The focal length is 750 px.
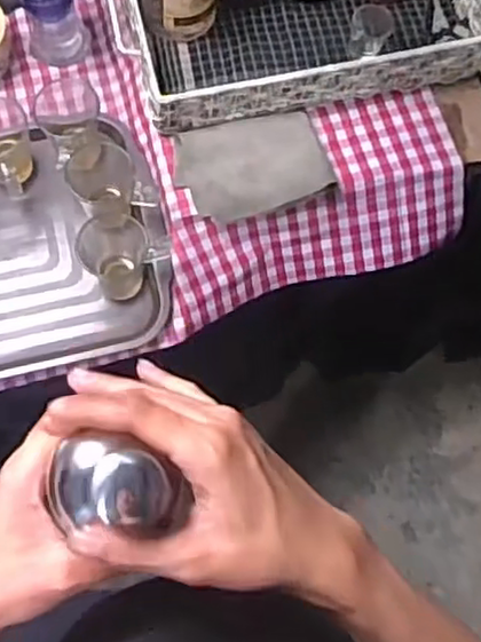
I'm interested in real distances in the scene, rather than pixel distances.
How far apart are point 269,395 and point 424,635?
1096 mm

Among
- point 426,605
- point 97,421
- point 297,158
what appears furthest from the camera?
point 297,158

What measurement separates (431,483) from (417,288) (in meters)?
0.375

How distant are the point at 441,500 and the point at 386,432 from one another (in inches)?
6.34

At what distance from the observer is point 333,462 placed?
4.983 feet

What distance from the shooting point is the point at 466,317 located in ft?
4.617

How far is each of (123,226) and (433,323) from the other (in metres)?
0.807

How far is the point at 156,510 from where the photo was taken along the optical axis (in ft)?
1.265

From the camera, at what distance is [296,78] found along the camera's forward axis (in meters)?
0.841

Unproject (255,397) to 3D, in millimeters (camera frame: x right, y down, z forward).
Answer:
(29, 149, 1508)

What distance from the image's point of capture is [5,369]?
2.814 feet

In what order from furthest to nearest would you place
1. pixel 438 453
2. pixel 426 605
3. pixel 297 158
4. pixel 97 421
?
pixel 438 453 → pixel 297 158 → pixel 426 605 → pixel 97 421

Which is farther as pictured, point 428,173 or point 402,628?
point 428,173

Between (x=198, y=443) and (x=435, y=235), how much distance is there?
62.7 centimetres

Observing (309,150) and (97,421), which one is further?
(309,150)

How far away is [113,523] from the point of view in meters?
0.377

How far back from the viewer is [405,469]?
149.7cm

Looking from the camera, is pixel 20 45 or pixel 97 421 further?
pixel 20 45

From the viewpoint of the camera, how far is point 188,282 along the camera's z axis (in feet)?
2.810

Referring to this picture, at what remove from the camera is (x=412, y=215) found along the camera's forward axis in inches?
35.86

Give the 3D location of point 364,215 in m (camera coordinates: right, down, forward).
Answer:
(0.146, -0.125, 0.892)

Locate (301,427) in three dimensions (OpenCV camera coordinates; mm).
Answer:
(120, 209, 1528)

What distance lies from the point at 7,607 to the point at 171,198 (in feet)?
1.741
